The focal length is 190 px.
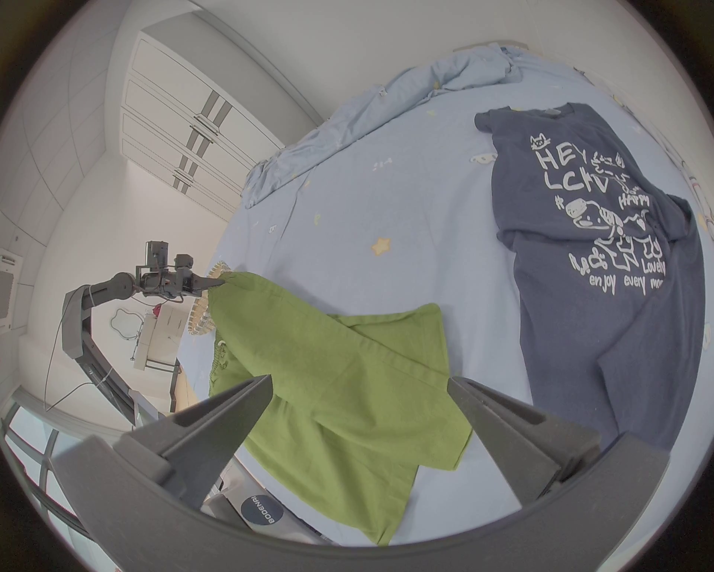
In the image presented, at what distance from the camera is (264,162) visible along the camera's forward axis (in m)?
1.035

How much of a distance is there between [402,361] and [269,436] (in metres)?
0.246

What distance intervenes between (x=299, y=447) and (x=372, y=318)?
0.707ft

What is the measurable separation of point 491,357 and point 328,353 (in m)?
0.188

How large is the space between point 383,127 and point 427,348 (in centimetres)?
62.4

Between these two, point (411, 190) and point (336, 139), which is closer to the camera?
point (411, 190)

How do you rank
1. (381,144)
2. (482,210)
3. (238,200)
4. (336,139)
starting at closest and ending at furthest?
(482,210) → (381,144) → (336,139) → (238,200)

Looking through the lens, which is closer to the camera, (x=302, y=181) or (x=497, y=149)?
(x=497, y=149)

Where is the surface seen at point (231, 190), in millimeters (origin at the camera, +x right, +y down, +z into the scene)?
(-1215, -929, 1565)

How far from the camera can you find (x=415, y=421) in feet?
0.532

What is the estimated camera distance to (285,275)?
1.392ft

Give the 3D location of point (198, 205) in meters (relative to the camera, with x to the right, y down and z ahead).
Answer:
(-1.849, -0.947, 1.768)

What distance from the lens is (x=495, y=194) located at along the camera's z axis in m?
0.216

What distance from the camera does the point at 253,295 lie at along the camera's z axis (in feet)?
1.171

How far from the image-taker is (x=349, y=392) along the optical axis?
0.673ft

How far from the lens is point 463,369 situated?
172 mm

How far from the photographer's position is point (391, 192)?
1.115 ft

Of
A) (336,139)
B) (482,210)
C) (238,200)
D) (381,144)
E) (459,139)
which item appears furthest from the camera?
(238,200)

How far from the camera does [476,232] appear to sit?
0.719ft

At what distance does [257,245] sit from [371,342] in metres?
0.579

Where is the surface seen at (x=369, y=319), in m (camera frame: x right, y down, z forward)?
(0.017, 0.042, 0.240)

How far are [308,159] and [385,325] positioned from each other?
728mm
